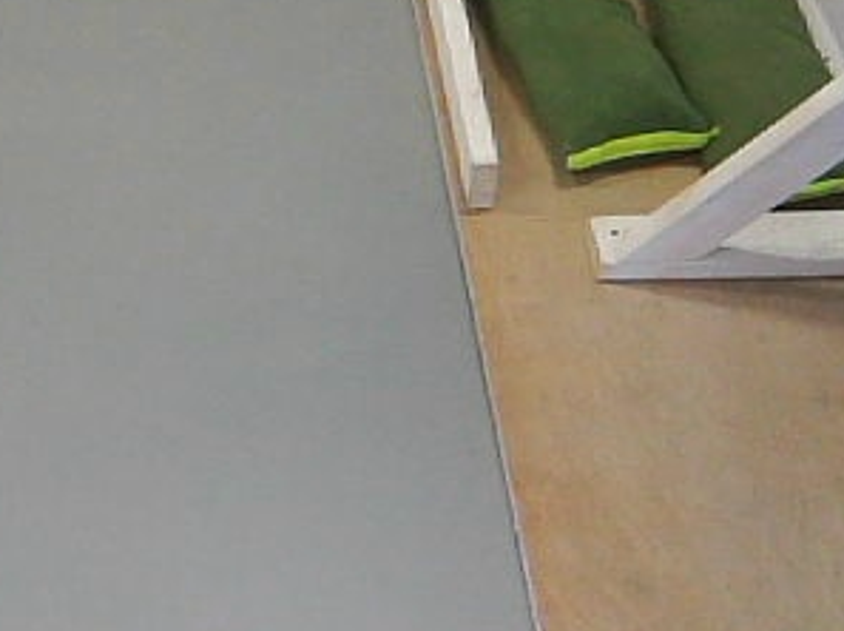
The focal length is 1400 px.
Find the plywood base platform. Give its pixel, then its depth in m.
(726, 495), 1.498 m
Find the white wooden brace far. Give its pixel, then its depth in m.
(743, 237), 1.665 m
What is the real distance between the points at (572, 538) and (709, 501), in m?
0.163
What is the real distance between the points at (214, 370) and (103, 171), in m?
0.372
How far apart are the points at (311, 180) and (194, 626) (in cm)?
66.0
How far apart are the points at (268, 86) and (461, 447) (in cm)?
65.8
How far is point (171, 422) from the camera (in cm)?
157.2
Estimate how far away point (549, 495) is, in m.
1.481
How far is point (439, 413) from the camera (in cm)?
157.0
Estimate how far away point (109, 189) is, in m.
1.810
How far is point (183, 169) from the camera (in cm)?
184.1
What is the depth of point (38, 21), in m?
2.027
